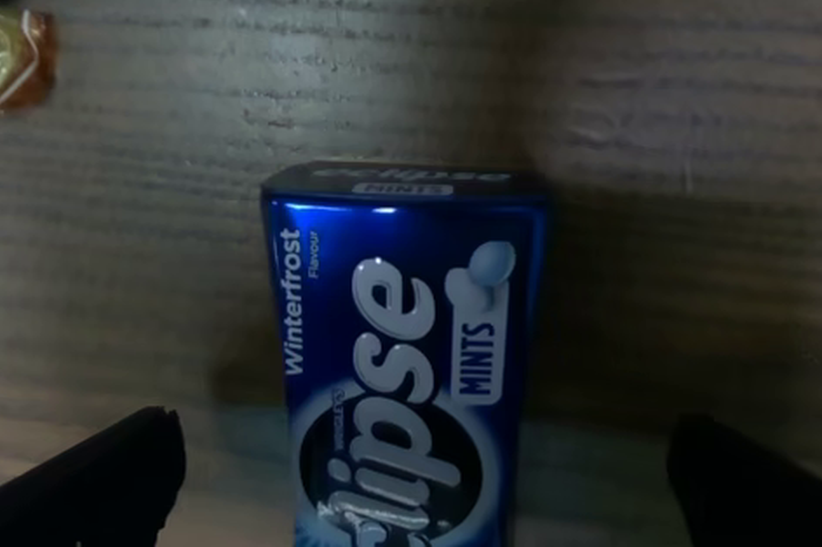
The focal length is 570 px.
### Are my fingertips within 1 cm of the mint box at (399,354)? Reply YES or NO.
NO.

